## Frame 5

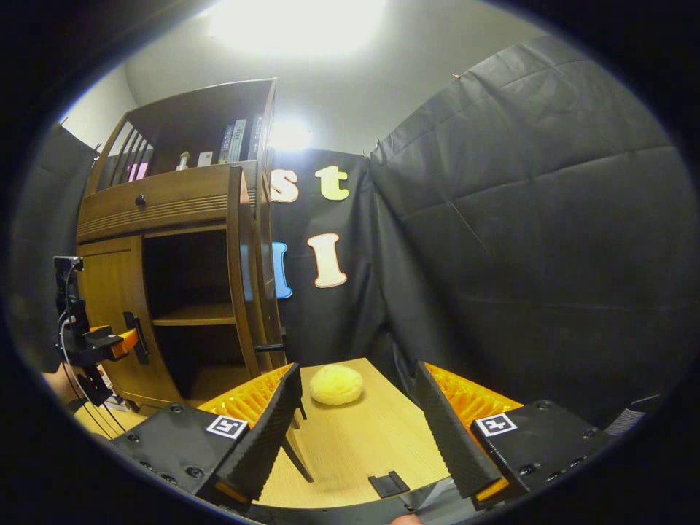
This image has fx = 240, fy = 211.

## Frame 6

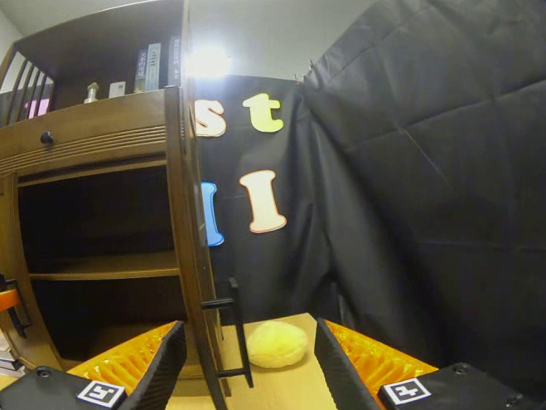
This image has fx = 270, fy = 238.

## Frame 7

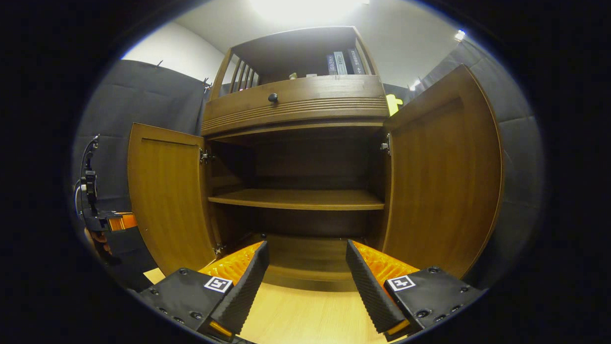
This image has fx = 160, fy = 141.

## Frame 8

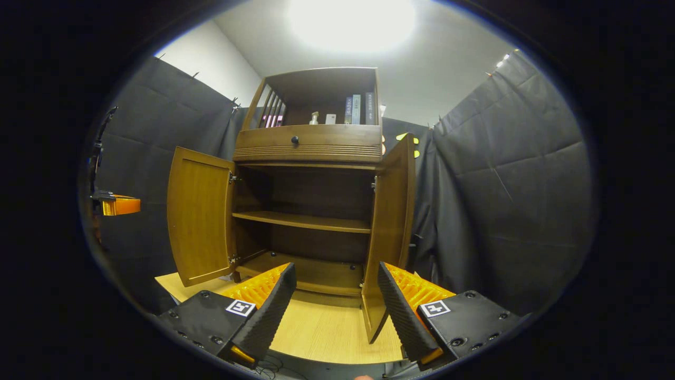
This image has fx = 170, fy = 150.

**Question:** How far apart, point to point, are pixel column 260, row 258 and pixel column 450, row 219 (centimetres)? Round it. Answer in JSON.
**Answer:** {"estimate_cm": 120}

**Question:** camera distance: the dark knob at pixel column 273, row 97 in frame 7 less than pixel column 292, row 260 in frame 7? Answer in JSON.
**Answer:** {"estimate": true}

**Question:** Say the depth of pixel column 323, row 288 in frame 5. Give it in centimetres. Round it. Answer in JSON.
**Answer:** {"estimate_cm": 131}

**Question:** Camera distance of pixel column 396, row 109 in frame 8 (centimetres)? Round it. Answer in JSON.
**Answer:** {"estimate_cm": 146}

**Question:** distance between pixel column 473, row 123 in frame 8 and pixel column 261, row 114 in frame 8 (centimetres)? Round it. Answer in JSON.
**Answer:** {"estimate_cm": 124}

